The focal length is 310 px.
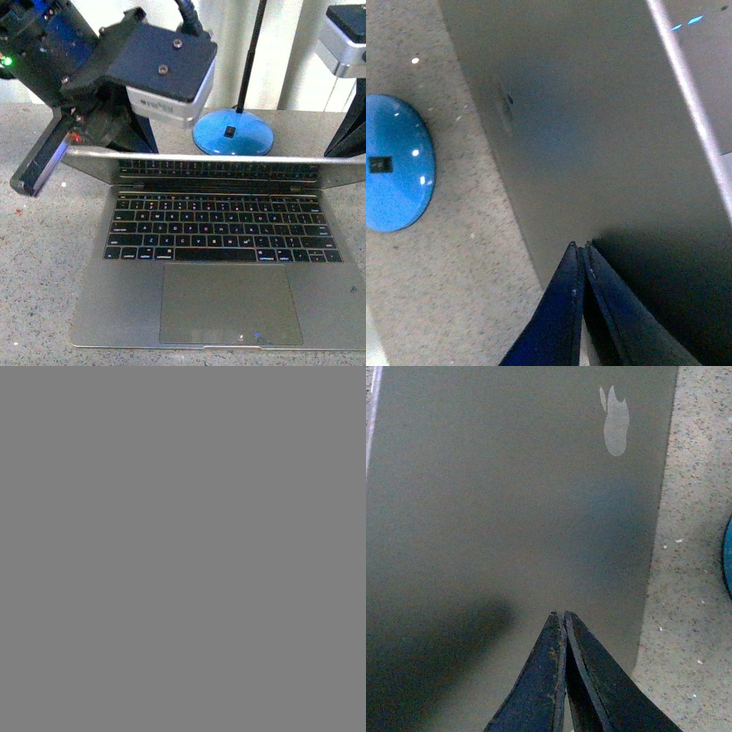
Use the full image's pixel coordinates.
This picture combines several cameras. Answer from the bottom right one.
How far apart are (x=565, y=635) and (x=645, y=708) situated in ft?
0.107

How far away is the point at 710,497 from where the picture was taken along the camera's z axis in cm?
25.4

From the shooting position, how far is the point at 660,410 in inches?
9.38

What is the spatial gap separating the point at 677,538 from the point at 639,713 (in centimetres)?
20.8

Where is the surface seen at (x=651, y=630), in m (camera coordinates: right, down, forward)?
(0.079, 0.063, 0.245)

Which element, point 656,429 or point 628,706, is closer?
point 628,706

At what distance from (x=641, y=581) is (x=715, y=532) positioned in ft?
0.250

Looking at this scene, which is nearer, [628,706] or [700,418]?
[628,706]

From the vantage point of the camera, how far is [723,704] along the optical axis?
0.255 metres

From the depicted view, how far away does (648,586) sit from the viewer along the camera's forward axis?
244mm

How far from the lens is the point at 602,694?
0.217 ft

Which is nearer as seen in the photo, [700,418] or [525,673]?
[525,673]

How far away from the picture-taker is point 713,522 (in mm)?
254

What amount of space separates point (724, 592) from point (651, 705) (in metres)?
0.226

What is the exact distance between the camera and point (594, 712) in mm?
69

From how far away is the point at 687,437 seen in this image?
0.250m

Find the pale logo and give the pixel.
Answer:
[615,420]

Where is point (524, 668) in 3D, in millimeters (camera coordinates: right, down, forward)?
(-6, 28, 72)
